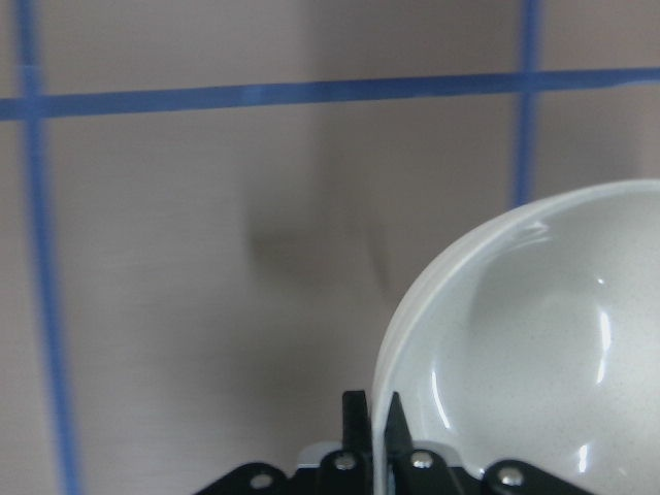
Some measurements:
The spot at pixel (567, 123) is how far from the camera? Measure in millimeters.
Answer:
The camera is 256 millimetres from the spot at pixel (567, 123).
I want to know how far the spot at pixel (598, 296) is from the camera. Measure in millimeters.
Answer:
It's about 204 millimetres away.
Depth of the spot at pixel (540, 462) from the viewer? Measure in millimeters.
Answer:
Looks like 206 millimetres.
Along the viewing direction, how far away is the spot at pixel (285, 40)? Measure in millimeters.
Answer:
It's 230 millimetres away.
